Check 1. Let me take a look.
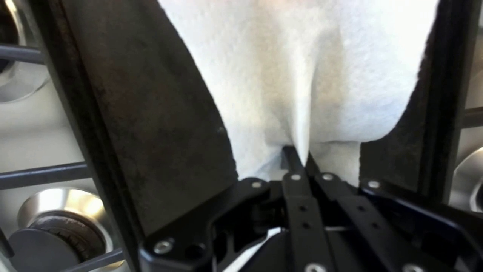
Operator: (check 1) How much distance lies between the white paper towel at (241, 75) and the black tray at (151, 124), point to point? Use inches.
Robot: 2.5
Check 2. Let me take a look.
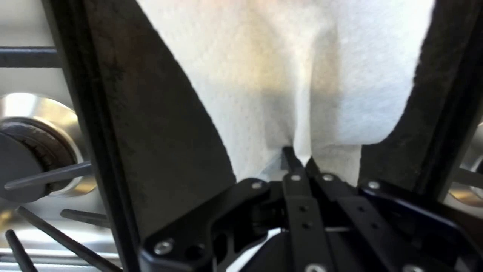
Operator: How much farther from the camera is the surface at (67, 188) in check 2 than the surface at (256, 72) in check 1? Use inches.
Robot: 6.3
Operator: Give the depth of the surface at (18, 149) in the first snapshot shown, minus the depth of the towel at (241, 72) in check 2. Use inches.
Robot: 5.6
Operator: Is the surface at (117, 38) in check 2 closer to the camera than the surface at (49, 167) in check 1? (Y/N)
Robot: Y
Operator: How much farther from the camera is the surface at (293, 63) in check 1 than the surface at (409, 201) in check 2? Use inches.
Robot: 1.2
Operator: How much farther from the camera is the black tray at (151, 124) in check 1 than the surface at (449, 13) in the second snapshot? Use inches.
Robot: 1.4
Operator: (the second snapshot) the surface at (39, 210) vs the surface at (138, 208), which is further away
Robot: surface at (39, 210)
